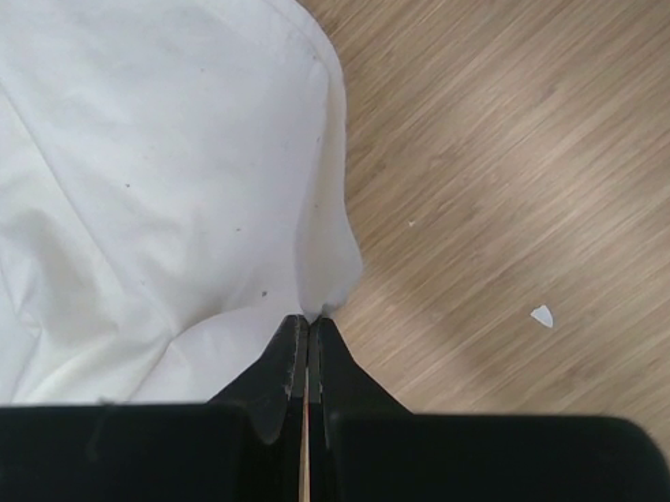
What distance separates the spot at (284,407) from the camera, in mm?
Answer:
around 82 mm
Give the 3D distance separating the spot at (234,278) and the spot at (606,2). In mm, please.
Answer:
around 244 mm
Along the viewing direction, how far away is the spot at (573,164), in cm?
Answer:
around 28.2 cm
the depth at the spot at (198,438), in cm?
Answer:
around 3.4 cm
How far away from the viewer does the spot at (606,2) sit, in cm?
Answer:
around 26.6 cm
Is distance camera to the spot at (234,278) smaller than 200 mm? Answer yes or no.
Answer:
no
